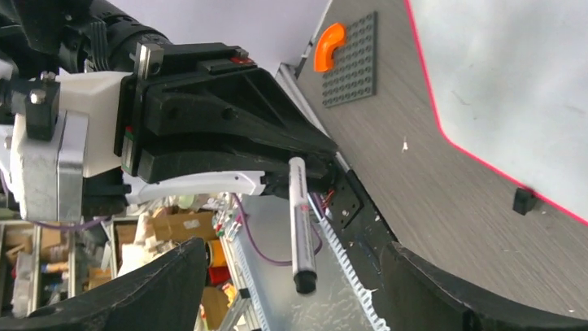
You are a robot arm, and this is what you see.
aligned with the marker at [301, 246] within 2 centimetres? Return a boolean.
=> True
